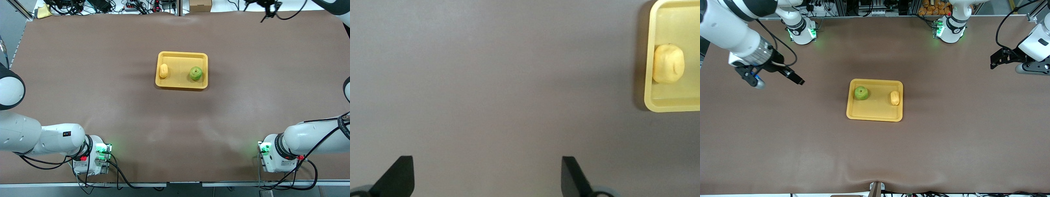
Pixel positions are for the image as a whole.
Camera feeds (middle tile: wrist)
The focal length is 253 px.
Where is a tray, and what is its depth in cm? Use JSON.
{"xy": [679, 105], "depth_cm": 59.0}
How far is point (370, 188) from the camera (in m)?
0.12
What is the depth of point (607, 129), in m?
0.62
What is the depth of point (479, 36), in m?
0.60
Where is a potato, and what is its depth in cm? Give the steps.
Location: (669, 64)
Edge pixels: (668, 43), (668, 83)
Span in pixels = 83 - 43 = 40 px
True span ≈ 8.8 cm
Distance from the camera = focal length · true span / span in pixels = 253 · 8.8 / 40 = 55.7 cm
